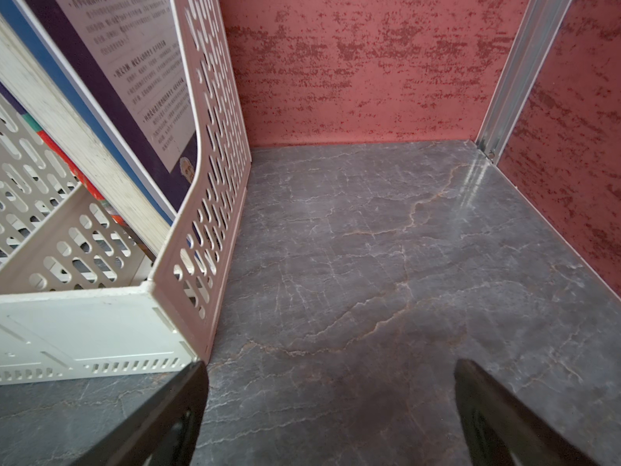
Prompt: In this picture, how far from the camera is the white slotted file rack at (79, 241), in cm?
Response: about 20.7 centimetres

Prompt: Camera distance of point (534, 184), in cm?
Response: about 35.4 centimetres

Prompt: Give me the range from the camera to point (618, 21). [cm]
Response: about 24.3 centimetres

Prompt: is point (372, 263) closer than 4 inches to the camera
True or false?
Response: false

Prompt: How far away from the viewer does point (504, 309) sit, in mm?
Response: about 207 millimetres

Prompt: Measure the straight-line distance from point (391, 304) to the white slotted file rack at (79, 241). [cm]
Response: about 24.7 centimetres

